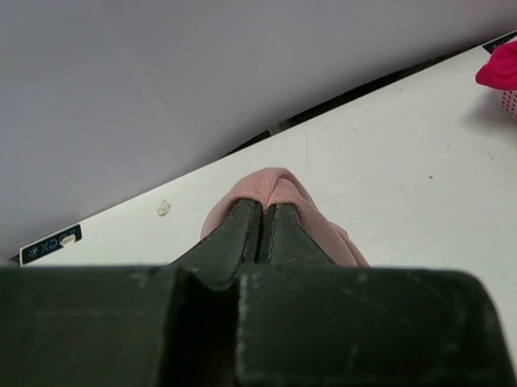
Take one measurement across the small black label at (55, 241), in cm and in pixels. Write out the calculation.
Actual span ≈ 11.6 cm
Opposite edges: (20, 257), (81, 231)
Apparent span = √((81 - 20)² + (257 - 231)²) = 66 px
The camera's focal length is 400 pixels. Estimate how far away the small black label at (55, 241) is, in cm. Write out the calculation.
Distance = focal length × actual span / apparent span = 400 × 11.6 / 66 = 70.3 cm
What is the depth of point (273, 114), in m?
0.79
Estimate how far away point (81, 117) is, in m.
0.60
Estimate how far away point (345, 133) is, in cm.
76.2
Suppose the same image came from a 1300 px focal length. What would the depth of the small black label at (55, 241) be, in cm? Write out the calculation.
Distance = focal length × actual span / apparent span = 1300 × 11.6 / 66 = 228.5 cm
